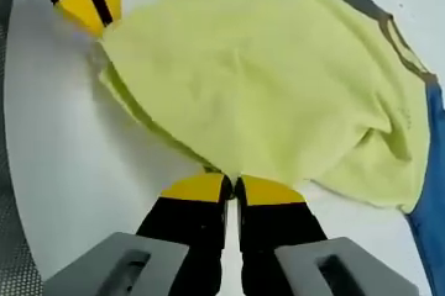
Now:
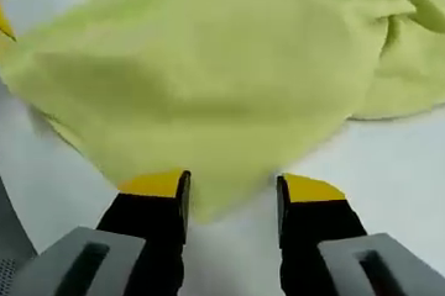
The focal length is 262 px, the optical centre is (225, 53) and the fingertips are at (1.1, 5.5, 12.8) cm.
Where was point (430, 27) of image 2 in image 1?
[392, 150]
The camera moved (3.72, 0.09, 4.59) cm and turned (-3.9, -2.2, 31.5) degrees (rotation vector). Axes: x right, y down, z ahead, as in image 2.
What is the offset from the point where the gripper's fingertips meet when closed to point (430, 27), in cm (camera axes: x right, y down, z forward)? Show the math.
Match in image 1: (392, 150)
Lens distortion: too large to triangulate
Depth by eye ≈ 15.4 cm
Right of the camera ≈ 15.6 cm
Down from the camera ≈ -2.0 cm
From the fingertips = (right, down, depth) - fingertips = (15.6, -2.0, 15.4) - (1.1, 5.5, 12.8) = (14.5, -7.5, 2.6) cm
Would closing now pinch that exact spot? no
